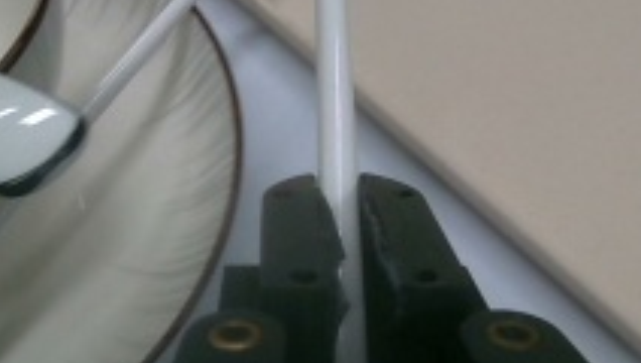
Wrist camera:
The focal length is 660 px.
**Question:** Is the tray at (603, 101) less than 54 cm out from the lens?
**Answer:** Yes.

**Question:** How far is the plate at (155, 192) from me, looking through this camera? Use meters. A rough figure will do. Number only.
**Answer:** 0.18

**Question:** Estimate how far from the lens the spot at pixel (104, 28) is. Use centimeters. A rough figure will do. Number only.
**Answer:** 20

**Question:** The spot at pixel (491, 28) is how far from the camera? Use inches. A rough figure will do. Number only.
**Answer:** 10

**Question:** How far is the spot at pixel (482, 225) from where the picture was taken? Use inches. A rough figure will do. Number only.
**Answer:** 8

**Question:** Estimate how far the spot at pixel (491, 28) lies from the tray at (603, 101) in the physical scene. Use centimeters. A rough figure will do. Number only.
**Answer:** 5

